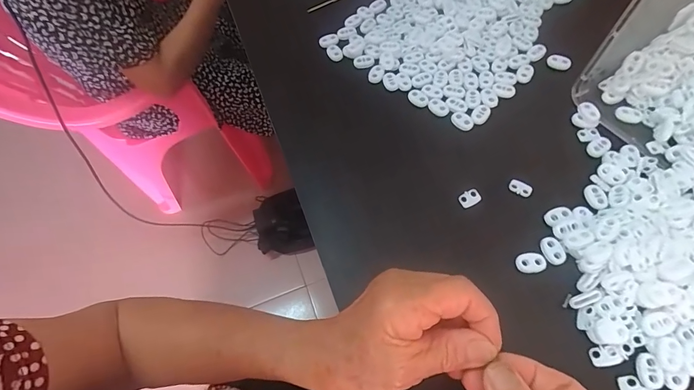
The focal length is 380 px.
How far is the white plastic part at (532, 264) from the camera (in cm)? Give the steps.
Edges: (515, 264), (546, 262)
Real size ≈ 2.5 cm
Apparent size = sqrt((546 - 515)^2 + (264 - 262)^2) = 31 px
Depth = focal length * real size / apparent size = 380 * 2.5 / 31 = 30.6 cm
